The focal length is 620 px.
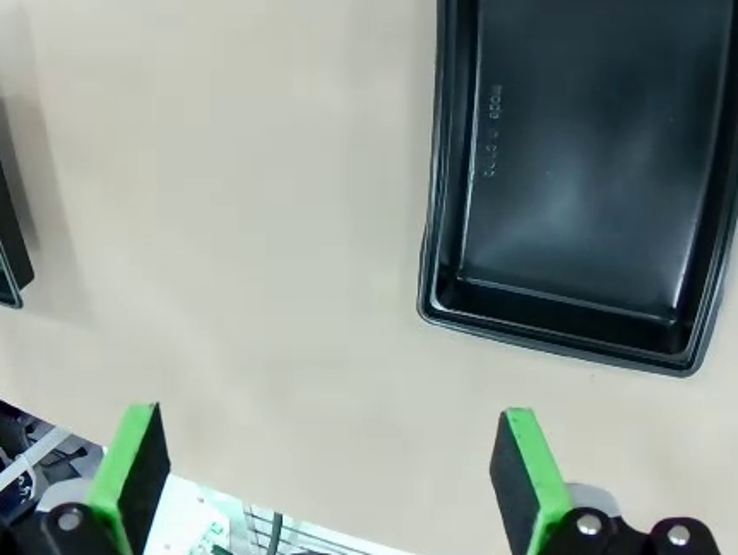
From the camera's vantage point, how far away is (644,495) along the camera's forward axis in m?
0.33

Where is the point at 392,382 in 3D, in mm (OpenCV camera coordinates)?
(15, 64, 368)

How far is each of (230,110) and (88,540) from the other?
0.938 ft

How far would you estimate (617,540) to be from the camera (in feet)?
0.30

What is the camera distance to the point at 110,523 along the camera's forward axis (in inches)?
3.65

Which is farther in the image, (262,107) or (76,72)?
(76,72)

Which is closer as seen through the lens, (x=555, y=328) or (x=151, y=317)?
(x=555, y=328)

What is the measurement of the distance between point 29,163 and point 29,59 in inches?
3.31

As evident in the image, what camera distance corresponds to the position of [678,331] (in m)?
0.27

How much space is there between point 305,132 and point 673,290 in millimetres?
205

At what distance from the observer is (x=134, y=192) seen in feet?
1.27

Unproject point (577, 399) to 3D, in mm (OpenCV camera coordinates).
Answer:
(116, 68, 324)

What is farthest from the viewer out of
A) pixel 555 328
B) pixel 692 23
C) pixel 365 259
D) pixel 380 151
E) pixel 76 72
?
pixel 76 72

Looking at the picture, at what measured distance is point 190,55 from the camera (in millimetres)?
325

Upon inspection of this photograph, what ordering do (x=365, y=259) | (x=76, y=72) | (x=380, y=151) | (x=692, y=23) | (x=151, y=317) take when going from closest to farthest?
(x=692, y=23) < (x=380, y=151) < (x=365, y=259) < (x=76, y=72) < (x=151, y=317)

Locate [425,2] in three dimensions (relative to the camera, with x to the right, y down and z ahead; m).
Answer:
(0.028, -0.127, 0.266)

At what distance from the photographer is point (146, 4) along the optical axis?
321mm

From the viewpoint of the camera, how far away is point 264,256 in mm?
365

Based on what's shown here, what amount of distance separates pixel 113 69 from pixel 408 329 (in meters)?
0.24

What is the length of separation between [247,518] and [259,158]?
53.1 centimetres

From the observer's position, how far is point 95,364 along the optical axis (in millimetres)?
489

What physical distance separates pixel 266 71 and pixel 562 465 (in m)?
0.28

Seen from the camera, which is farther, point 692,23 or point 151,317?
point 151,317
